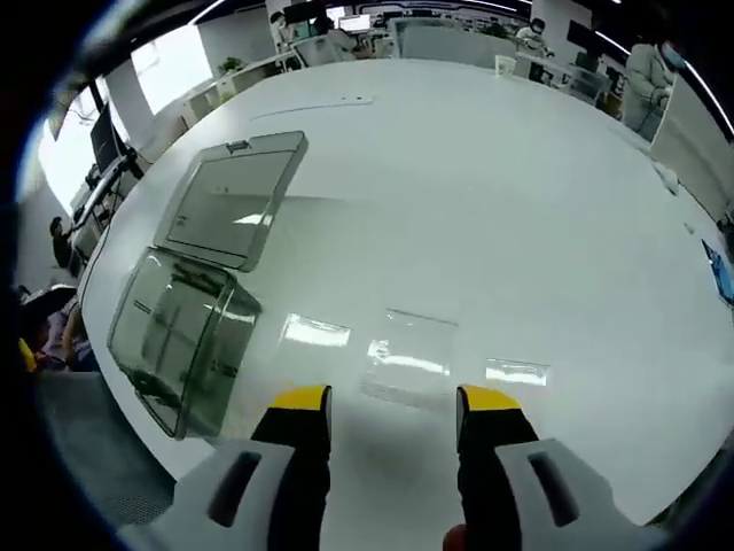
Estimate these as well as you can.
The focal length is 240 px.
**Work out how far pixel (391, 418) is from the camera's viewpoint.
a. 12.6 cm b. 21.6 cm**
a. 12.6 cm

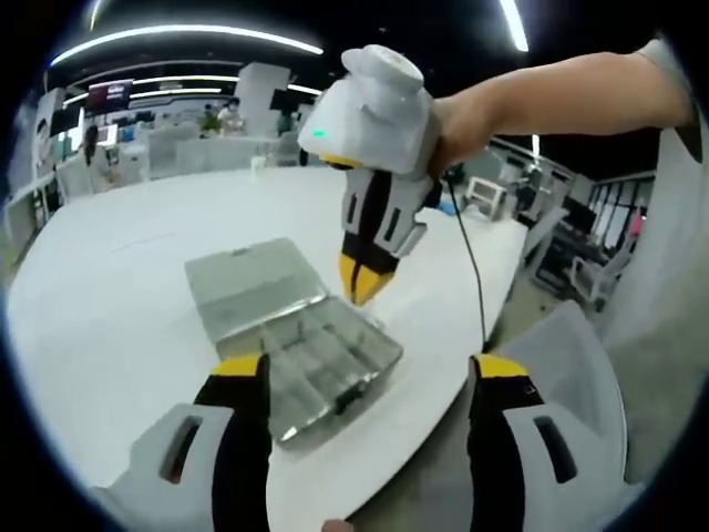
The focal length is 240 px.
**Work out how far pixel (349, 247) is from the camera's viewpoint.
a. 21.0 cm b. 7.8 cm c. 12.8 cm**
a. 21.0 cm

